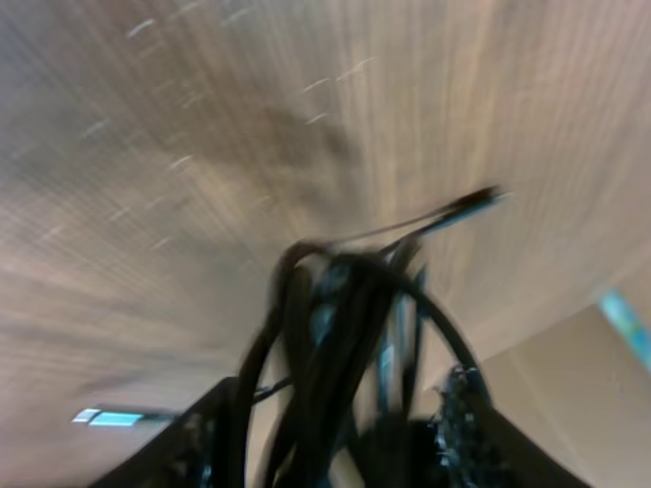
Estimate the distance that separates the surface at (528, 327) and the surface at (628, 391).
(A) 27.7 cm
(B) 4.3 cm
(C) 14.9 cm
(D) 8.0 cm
(A)
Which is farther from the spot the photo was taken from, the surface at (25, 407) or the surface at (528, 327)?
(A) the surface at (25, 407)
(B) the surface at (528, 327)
(B)
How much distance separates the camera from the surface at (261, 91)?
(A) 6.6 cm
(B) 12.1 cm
(B)
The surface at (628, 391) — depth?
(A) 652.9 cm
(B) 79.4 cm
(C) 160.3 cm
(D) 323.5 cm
(B)
